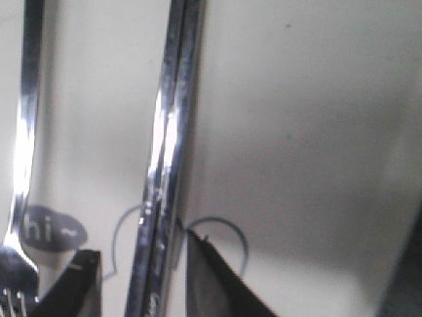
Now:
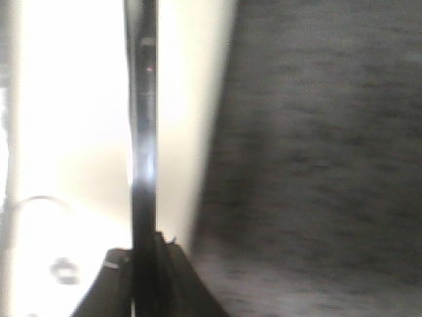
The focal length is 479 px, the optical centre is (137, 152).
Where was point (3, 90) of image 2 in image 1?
[177, 107]
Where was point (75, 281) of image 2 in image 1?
hidden
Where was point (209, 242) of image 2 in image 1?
[415, 275]
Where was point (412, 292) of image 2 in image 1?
out of view
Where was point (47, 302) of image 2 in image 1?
out of view
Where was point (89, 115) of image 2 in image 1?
[275, 133]
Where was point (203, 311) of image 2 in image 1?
on the gripper
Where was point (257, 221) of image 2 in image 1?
out of view
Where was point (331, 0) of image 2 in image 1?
out of view
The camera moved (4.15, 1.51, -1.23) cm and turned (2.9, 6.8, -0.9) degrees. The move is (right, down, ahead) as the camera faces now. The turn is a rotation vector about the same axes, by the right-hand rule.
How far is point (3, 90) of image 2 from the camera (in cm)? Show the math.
In image 1: (177, 107)
Lens distortion: small
Corrected for the turn = (177, 107) rotated by (-2.9, -6.8, 0.9) degrees = (121, 132)
Shift in x = 121 − 3 = 118 px
Pixels from centre = 121 − 137 = -16 px
Depth = (focal length × move right − pixels from centre × move ahead) / shift = (479 × 4.15 − (-16) × (-1.23)) / 118 = (1987.85 − 19.68) / 118 = 1968.17 / 118 = 16.7 cm
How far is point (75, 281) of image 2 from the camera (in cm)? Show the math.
In image 1: hidden, so can't triangulate
Depth ≈ 17.8 cm
